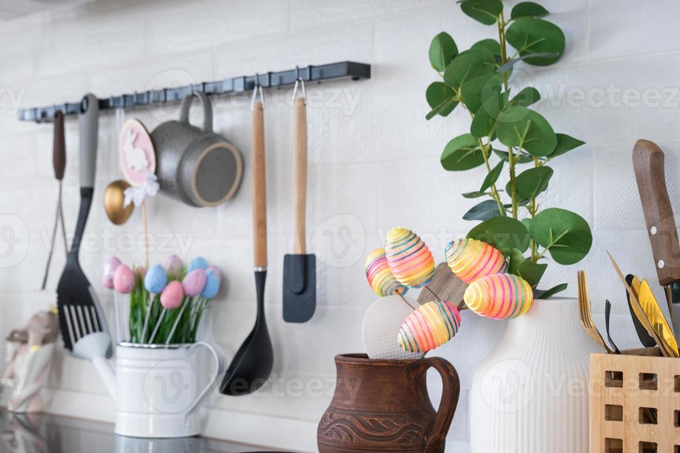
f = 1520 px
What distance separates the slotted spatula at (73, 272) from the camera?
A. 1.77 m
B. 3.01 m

A. 1.77 m

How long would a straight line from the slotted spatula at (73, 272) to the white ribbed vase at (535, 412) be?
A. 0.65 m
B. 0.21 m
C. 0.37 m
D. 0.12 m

A. 0.65 m

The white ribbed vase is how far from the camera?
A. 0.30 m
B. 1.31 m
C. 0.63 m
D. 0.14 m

B. 1.31 m

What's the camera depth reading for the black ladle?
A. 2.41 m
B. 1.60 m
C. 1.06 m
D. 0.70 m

B. 1.60 m

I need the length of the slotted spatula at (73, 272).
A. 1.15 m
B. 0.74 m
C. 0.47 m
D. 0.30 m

D. 0.30 m

